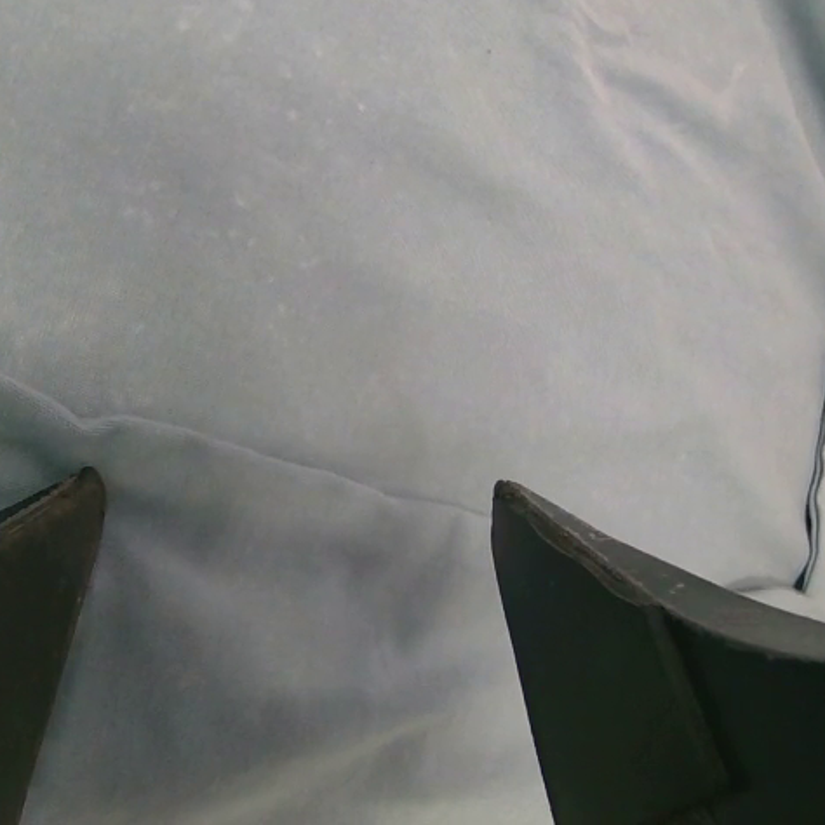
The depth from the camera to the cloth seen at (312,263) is 18 cm.
